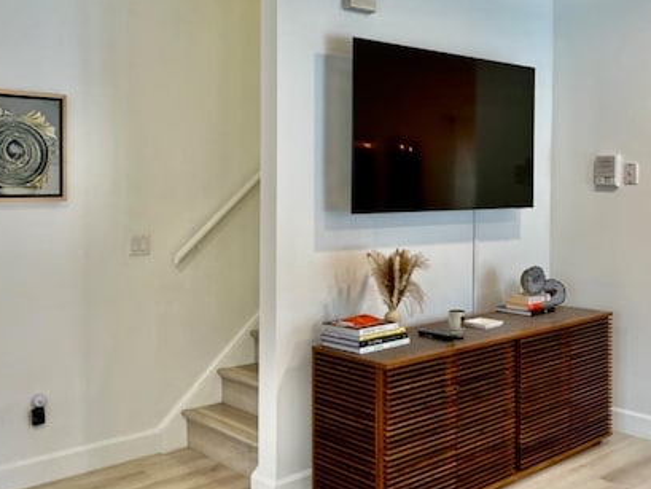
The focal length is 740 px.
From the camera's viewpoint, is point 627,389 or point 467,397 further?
point 627,389

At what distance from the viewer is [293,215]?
3283 mm

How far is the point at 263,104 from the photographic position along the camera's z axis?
3.27 metres

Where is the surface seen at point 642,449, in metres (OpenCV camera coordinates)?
(1.70, 1.10, 3.99)

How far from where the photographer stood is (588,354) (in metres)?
3.95

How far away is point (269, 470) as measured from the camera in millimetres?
3353

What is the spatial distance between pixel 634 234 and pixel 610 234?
14cm

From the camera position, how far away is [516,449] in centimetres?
359

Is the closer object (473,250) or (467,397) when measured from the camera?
(467,397)

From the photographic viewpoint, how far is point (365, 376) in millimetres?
3050

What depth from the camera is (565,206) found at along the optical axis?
4473 mm

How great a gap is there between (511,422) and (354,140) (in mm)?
1530

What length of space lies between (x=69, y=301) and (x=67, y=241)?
293mm

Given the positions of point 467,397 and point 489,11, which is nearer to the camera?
point 467,397

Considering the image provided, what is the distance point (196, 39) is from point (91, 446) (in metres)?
2.17

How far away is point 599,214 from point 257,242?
2.01 metres

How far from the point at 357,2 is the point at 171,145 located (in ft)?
4.22

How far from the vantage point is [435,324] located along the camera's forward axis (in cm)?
382

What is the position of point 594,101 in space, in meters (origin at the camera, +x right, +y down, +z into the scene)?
(1.59, -0.84, 4.28)

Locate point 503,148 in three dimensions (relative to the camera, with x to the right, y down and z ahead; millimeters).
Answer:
(983, -526, 4033)

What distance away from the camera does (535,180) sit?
445 cm
